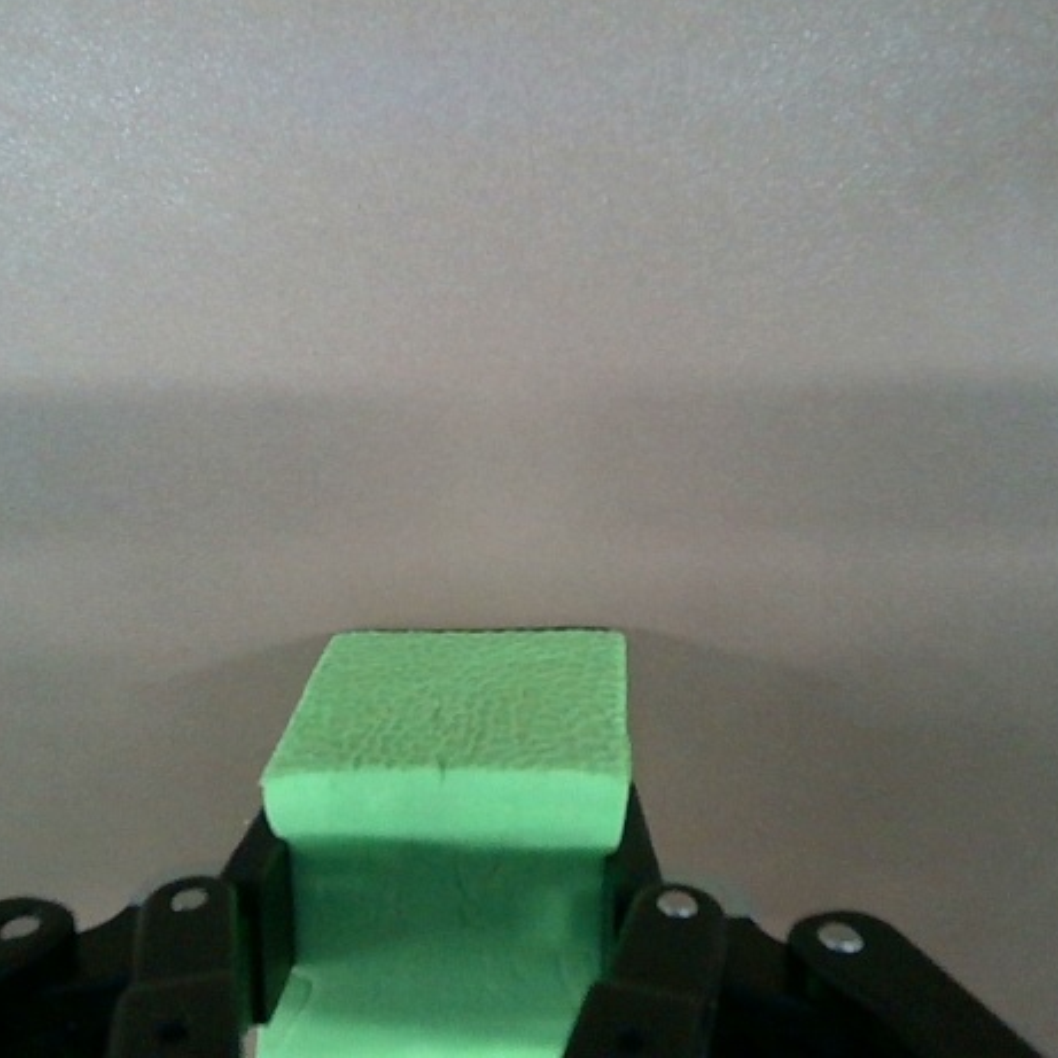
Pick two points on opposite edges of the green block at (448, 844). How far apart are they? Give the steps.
True span ≈ 4.8 cm
Endpoints: (290, 844), (616, 844)
Span in the image = 616 − 290 = 326 px
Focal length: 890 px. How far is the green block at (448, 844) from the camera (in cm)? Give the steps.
Depth = focal length × true span ÷ span in the image = 890 × 4.8 ÷ 326 = 13.1 cm
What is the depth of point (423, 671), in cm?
16.1
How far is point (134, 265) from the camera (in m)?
0.167
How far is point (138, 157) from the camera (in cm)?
16.1
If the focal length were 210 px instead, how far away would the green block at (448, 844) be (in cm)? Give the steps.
Depth = focal length × true span ÷ span in the image = 210 × 4.8 ÷ 326 = 3.1 cm
